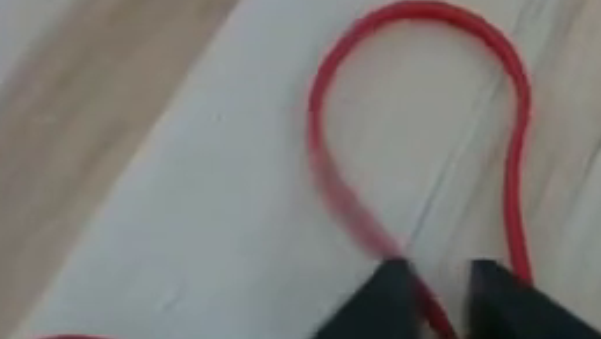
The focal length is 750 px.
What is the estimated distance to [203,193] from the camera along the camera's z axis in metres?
0.115

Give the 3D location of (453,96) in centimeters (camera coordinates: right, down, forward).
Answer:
(2.4, -1.1, 11.5)

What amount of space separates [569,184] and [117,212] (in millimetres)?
68

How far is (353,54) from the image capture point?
120 millimetres

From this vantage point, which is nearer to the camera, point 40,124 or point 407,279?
point 407,279

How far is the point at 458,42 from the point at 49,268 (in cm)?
7.1

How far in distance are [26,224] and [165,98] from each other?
0.028 meters

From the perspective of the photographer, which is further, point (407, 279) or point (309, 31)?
point (309, 31)

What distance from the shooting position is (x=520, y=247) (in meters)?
0.105

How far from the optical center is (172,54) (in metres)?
0.124

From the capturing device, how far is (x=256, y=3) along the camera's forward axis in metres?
0.125

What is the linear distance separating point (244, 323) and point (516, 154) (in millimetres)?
47

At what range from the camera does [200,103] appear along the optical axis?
120 millimetres

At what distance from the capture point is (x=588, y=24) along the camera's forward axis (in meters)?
0.116

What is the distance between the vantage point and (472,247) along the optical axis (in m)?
0.107

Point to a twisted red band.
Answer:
(423, 10)

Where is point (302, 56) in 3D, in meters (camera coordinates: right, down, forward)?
(0.001, -0.018, 0.121)

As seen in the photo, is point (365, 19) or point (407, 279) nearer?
point (407, 279)
